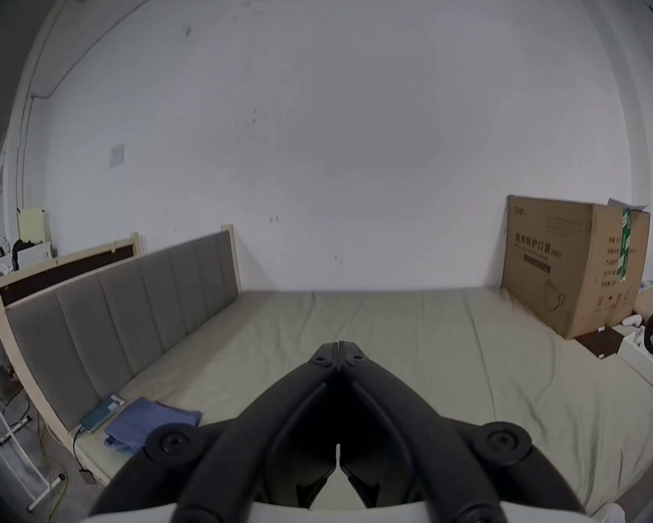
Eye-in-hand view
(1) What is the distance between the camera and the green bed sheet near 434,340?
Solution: 750 millimeters
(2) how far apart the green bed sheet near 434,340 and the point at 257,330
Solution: 663 millimeters
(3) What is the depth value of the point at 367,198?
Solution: 1130 millimeters
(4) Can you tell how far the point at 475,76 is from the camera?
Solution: 837 millimeters
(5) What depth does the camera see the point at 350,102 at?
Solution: 1007 millimeters
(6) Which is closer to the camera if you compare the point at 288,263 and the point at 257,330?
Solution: The point at 257,330
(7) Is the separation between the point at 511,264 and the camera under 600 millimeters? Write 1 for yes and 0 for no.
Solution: 0
